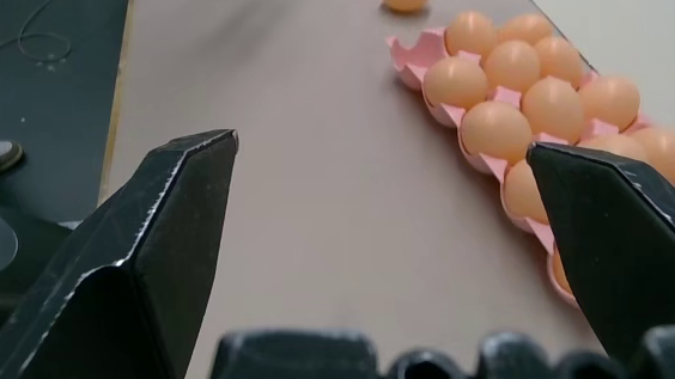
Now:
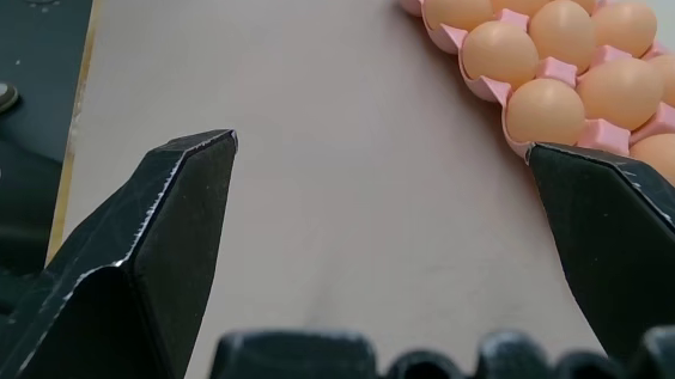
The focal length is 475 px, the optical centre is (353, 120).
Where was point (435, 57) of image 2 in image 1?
[435, 132]
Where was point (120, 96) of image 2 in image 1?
hidden
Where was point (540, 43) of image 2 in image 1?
[532, 119]
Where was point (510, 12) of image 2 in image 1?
[504, 89]
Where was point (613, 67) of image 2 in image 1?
[601, 141]
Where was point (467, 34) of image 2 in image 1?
[465, 113]
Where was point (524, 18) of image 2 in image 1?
[517, 95]
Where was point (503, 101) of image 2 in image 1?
[500, 177]
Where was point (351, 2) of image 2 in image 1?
[355, 79]
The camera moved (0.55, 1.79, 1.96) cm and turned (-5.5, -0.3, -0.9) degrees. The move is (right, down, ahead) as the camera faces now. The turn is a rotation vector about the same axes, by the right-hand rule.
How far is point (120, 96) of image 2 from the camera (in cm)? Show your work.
Same point in image 1: hidden, so can't triangulate
Depth ≈ 25.4 cm
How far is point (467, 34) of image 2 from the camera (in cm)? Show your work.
Same point in image 1: (465, 113)
Lens distortion: small
With the camera's turn undone = (465, 113) rotated by (5.5, 0.3, 0.9) degrees = (469, 69)
Disparity in y = 69 - 34 = 35 px
Pixels from centre = 69 - 120 = -51 px
Depth = (focal length * move down - pixels from centre * move ahead) / disparity = (475 * 1.79 - (-51) * 1.96) / 35 = (850.25 - (-99.96)) / 35 = 950.21 / 35 = 27.1 cm
